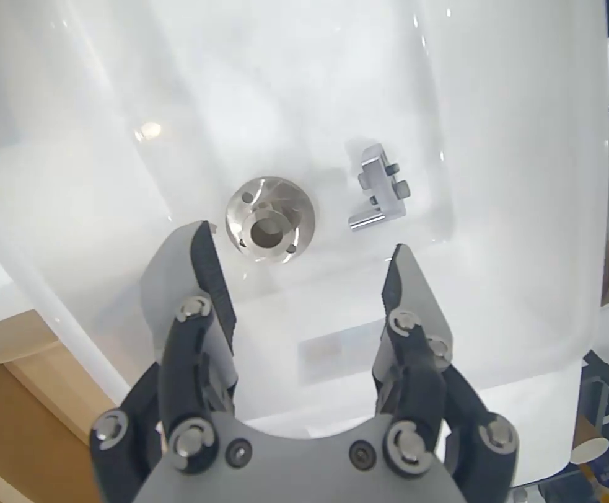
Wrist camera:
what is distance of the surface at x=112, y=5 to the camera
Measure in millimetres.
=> ~136 millimetres
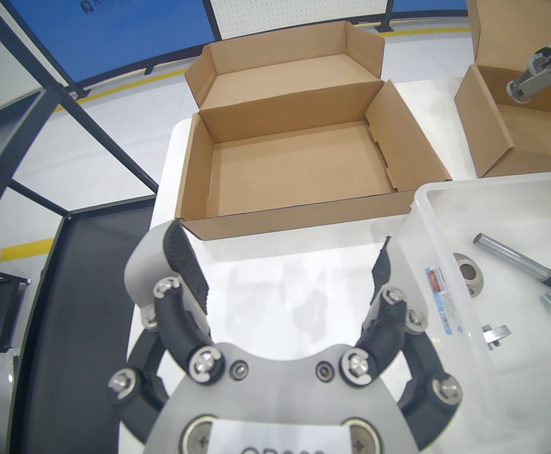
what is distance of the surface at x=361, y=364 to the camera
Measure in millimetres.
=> ~60 millimetres
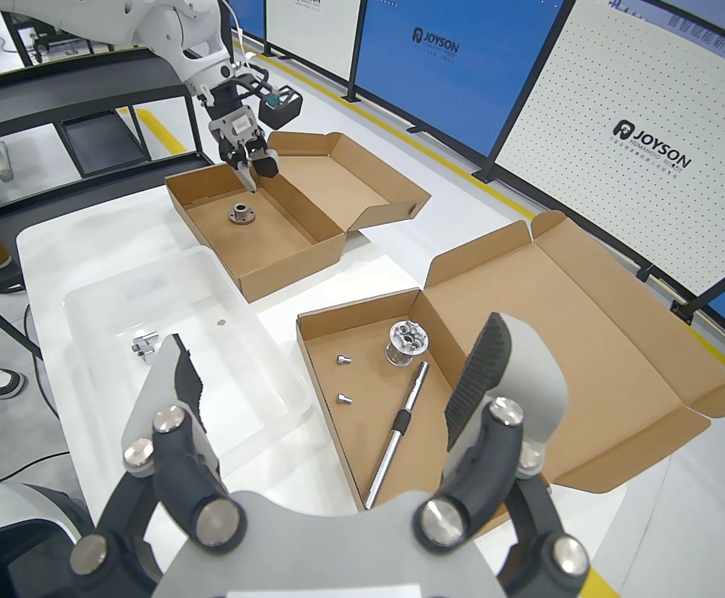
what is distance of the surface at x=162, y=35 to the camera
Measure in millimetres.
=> ~361 millimetres
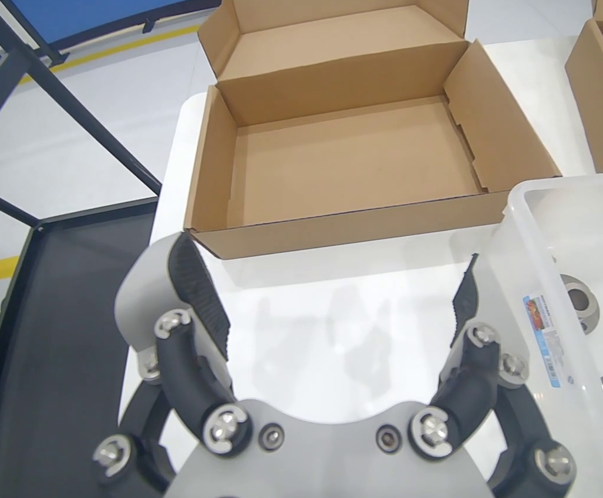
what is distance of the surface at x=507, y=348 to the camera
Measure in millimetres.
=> ~80 millimetres
